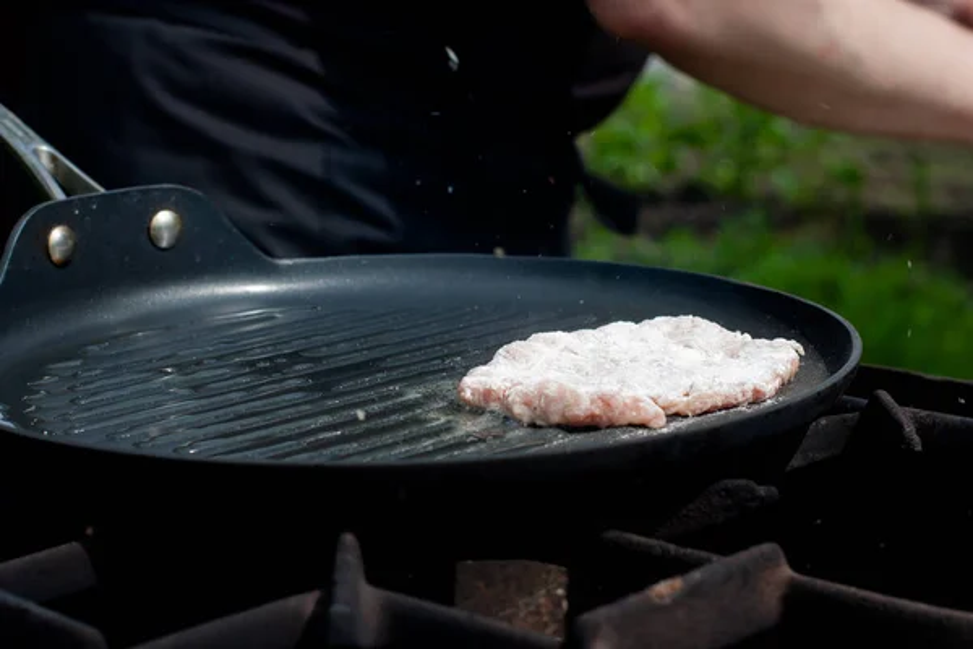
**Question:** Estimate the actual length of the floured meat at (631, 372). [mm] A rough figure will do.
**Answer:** roughly 120 millimetres

